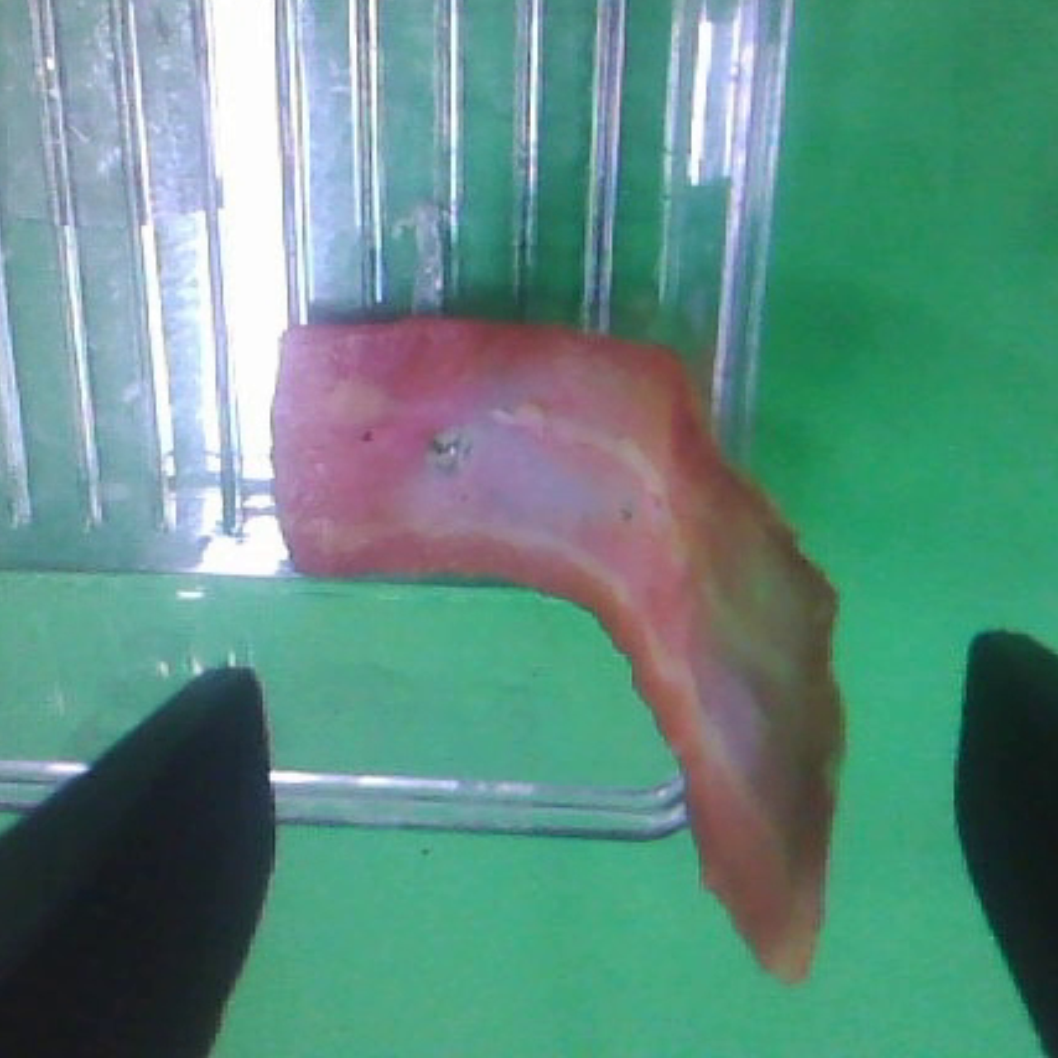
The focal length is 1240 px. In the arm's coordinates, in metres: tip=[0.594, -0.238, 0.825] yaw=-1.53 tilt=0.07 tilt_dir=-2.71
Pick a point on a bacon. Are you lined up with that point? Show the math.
Bacon: at (541, 489)
Where the gripper would land: (572, 449)
Gap right in the picture ≈ -0.004 m
Gap up in the picture ≈ -0.008 m
Picture right, in the arm's axes = (cos(yaw), sin(yaw)) = (cos(-1.53), sin(-1.53)) = (0.041, -0.999)
Picture up, in the arm's axes = (-sin(yaw), cos(yaw)) = (0.999, 0.041)
Move = gap right × picture right + gap up × picture up = -0.004 × (0.041, -0.999) + (-0.008) × (0.999, 0.041) = (-0.008, 0.004) m
Target = tip + move = (0.594, -0.238) + (-0.008, 0.004) = (0.586, -0.234) m
Length of the move = √((-0.008)² + 0.004²) = 0.009 m
Lined up (within 0.02 m)? 0.009 < 0.02, so yes
